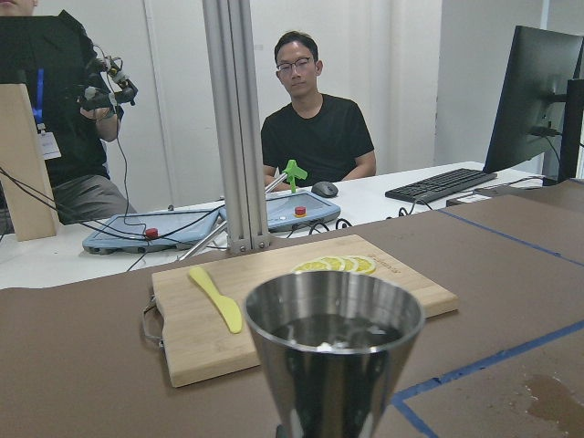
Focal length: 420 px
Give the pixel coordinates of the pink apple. can't see any pink apple
Who's closer to the camera, pixel (457, 422) or pixel (102, 232)? pixel (457, 422)
Point to the jigger. (332, 360)
